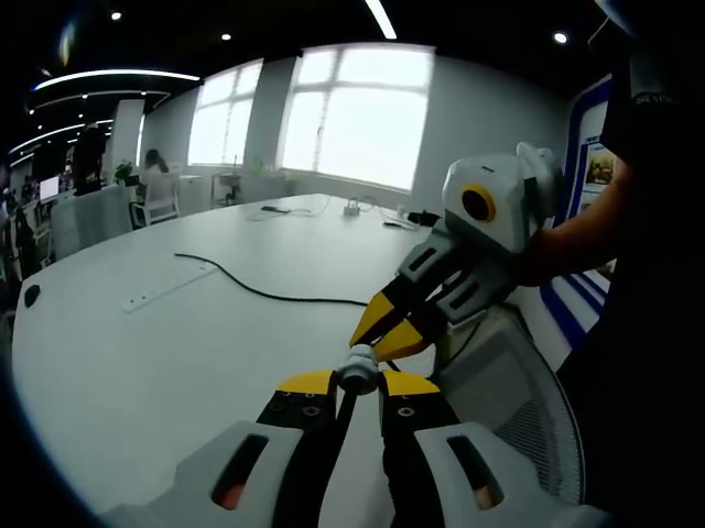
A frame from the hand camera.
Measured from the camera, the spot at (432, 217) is 1.72 m away.
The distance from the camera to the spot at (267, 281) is 0.57 m.
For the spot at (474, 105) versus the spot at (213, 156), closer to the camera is the spot at (474, 105).
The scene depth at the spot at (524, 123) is 1.65 m.
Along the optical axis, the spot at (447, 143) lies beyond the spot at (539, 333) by 0.49 m.
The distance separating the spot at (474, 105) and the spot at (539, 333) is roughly 2.41 m.
